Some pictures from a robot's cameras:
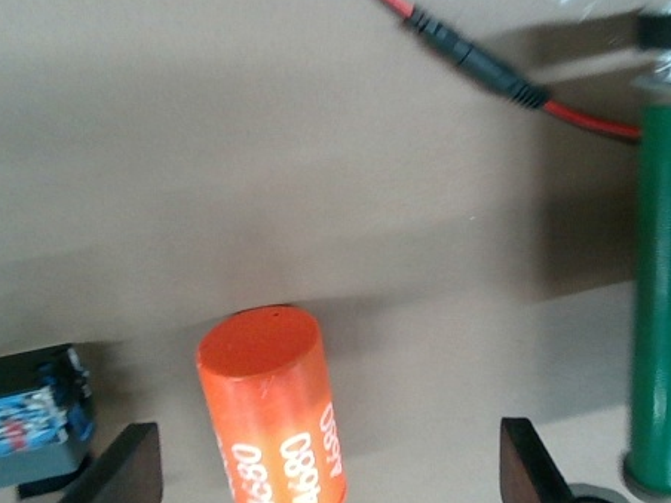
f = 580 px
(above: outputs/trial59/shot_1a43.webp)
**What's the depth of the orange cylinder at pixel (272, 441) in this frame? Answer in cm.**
20.6 centimeters, roughly.

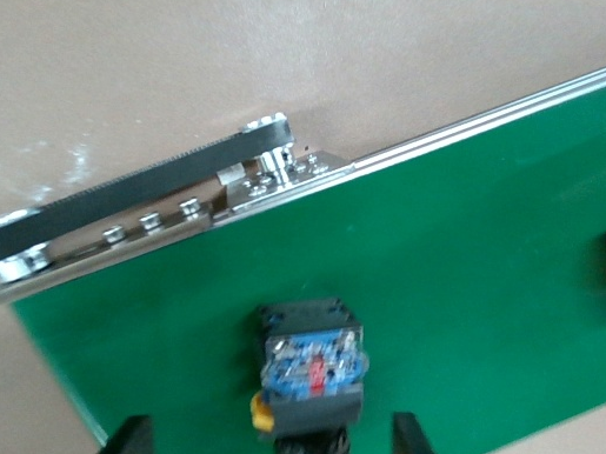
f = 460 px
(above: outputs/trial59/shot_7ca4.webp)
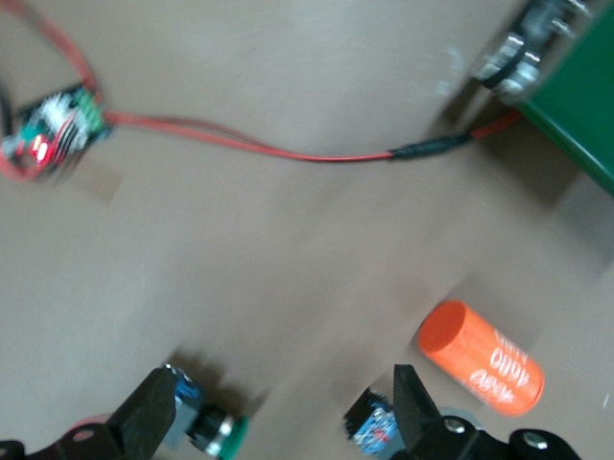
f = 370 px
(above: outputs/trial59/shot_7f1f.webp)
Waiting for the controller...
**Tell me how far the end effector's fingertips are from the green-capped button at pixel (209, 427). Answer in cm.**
13.3 centimeters, roughly.

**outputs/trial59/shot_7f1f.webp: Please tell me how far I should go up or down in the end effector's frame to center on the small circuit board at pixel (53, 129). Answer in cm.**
Nudge it 12.1 centimeters up.

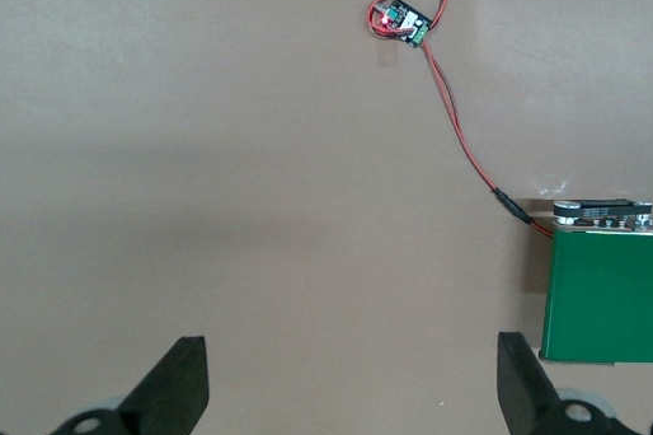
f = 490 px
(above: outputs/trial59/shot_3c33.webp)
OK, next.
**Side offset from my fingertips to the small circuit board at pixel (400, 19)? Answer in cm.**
Best guess: 2.5 centimeters right.

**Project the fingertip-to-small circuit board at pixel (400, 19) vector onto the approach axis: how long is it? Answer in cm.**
39.2 centimeters in the pointing direction.

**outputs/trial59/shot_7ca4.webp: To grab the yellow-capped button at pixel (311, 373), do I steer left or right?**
The yellow-capped button at pixel (311, 373)? right.

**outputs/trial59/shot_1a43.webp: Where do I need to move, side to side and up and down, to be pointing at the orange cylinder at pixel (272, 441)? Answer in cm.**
It needs 2.5 centimeters left and 2.2 centimeters down.

